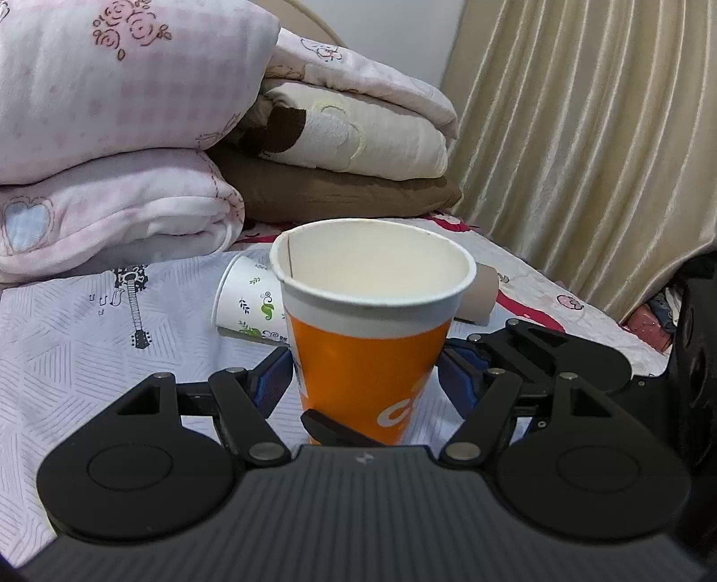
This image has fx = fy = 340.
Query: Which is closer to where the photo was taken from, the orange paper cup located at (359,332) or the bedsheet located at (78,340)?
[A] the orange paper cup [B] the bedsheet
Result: [A]
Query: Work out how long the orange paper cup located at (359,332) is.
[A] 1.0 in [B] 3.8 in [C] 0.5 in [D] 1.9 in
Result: [B]
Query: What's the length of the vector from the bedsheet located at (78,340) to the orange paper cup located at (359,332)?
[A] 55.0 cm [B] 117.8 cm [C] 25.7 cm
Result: [C]
